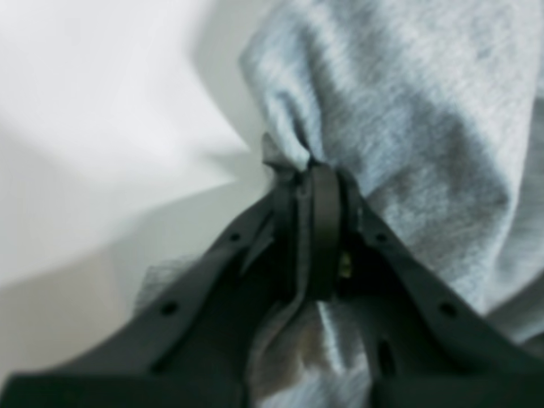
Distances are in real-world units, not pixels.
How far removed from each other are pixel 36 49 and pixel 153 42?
0.037m

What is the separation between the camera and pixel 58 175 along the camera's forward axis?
115mm

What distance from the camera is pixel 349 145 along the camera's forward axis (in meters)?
0.107

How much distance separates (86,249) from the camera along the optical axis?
117mm

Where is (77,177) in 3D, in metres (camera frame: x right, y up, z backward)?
(-0.066, 0.009, -0.115)

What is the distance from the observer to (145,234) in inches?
4.61

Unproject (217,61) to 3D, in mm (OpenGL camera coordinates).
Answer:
(-19, 50, -113)

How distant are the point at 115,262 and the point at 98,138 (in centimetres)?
4.4

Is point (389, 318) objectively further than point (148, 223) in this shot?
No

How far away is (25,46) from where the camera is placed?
112 millimetres

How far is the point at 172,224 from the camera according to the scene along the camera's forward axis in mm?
117

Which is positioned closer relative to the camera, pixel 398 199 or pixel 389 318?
pixel 389 318

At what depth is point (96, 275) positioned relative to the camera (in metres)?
0.117

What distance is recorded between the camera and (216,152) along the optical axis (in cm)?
11.6

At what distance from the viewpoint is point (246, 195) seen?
0.118m

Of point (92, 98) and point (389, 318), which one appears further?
point (92, 98)

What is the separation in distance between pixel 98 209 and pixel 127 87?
43 millimetres

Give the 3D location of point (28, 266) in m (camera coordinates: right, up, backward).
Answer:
(-0.082, -0.021, -0.116)

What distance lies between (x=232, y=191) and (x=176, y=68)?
0.153 feet

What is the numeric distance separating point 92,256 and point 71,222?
1.3 centimetres

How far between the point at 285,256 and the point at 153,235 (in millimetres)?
53
